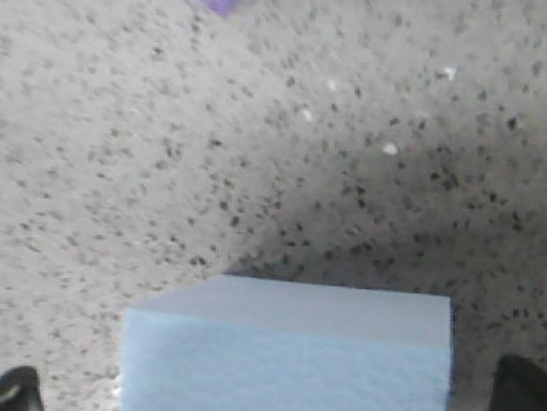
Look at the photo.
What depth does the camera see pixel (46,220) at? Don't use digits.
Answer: Twenty centimetres.
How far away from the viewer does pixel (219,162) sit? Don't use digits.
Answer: Nineteen centimetres.
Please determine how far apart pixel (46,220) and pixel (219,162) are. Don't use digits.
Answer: Five centimetres.
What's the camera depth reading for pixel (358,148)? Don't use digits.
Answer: Eighteen centimetres.
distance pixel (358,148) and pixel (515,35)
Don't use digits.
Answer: Five centimetres.
